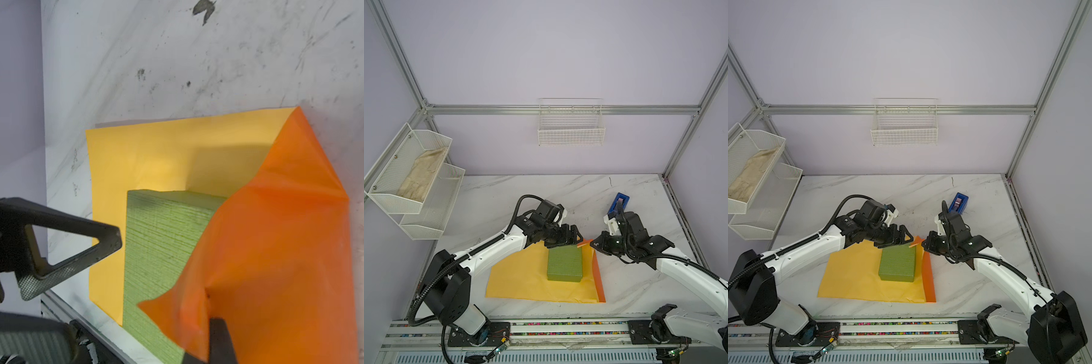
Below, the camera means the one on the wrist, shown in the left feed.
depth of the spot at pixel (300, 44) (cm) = 19.9
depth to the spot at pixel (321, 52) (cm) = 18.7
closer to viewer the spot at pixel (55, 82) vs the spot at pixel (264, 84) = spot at pixel (264, 84)
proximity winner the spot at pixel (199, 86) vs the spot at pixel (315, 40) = spot at pixel (315, 40)
